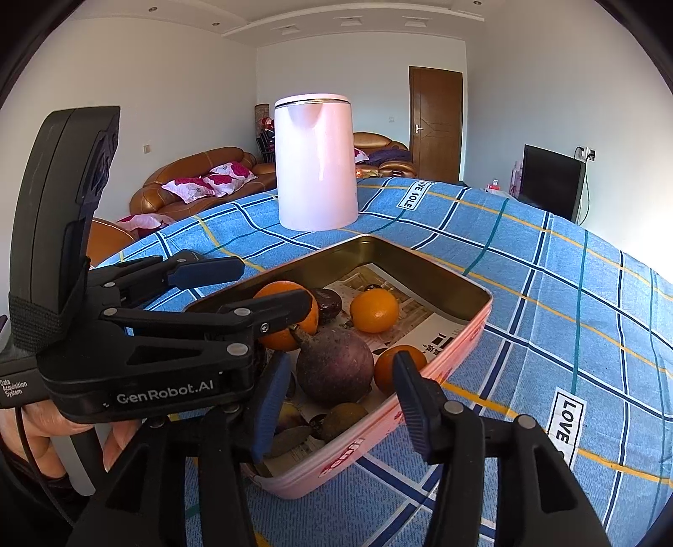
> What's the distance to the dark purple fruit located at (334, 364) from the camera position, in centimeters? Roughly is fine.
The depth is 14 cm.
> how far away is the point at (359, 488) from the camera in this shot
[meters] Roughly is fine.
Its depth is about 0.11 m.
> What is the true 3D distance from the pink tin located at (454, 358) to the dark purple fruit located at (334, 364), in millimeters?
Close to 80 mm.
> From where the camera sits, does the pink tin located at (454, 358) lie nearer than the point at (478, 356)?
Yes
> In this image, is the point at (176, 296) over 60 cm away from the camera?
No
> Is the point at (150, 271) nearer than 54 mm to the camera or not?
No
